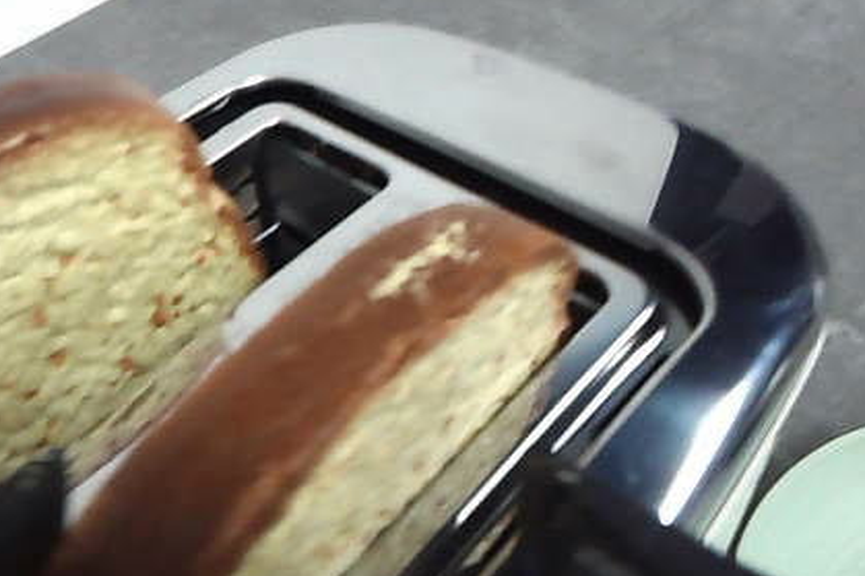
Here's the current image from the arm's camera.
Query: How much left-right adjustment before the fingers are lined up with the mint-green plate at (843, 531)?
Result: 7.4 inches right
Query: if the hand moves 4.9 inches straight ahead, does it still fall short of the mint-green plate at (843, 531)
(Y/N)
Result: Y
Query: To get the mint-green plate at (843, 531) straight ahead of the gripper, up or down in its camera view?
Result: Down
